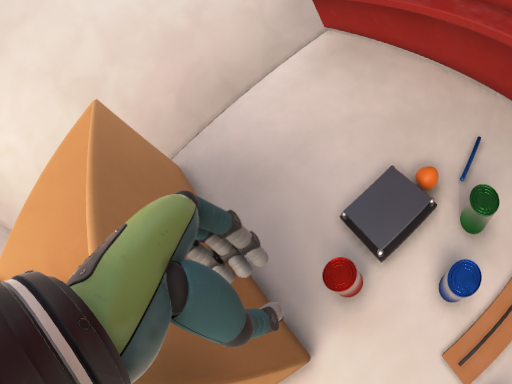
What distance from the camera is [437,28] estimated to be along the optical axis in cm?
50.2

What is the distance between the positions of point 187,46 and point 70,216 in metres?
1.675

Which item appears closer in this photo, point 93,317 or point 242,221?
point 93,317

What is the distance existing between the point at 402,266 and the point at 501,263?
8.54 inches

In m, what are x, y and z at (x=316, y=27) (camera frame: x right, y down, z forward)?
(0.616, -1.675, 2.218)

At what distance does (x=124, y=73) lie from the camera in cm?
174.2

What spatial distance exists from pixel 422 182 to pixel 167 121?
2170 millimetres

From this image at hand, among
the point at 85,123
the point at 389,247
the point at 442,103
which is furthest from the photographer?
the point at 85,123

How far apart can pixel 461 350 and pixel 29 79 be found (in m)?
2.638

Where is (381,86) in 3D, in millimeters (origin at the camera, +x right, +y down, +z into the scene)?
(377, -317, 671)

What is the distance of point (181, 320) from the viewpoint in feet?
0.295

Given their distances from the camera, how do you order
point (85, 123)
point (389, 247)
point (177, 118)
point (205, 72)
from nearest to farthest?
point (389, 247) < point (85, 123) < point (205, 72) < point (177, 118)

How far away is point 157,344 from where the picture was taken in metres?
0.071

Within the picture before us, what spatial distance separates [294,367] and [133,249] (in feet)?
1.376

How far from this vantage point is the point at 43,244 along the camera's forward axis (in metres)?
0.769

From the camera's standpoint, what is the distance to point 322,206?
594 mm

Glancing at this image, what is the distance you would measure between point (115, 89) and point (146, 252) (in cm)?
220.1

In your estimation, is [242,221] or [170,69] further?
[170,69]

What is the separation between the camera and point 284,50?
7.400 feet

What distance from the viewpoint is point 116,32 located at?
1505 mm

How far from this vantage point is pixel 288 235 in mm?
603

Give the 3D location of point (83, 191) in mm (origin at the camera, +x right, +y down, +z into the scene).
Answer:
(-612, -2, 777)

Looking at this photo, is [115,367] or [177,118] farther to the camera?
[177,118]
